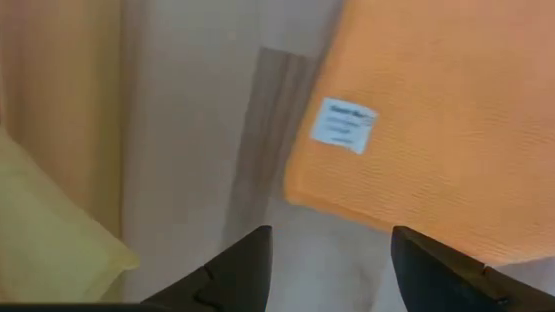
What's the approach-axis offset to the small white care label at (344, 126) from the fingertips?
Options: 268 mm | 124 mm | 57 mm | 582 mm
57 mm
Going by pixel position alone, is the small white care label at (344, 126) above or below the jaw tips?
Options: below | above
above
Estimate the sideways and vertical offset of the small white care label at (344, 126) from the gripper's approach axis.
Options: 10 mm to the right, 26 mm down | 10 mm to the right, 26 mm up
10 mm to the right, 26 mm up
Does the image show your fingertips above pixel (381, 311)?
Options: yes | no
yes
